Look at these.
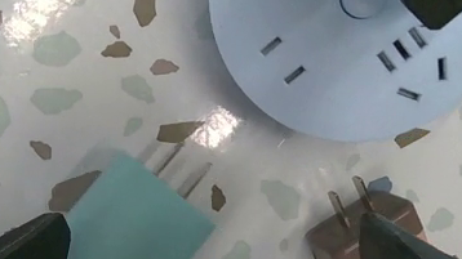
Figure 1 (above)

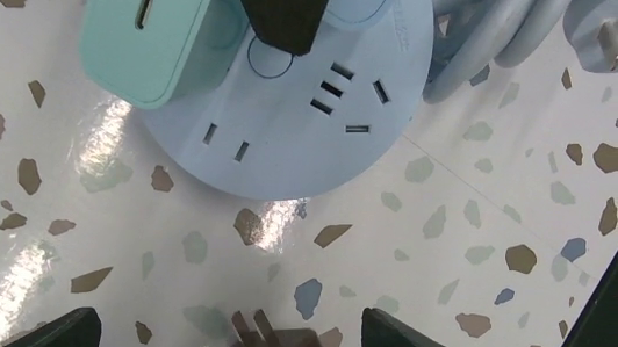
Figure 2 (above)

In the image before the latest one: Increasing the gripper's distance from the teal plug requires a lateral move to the right.
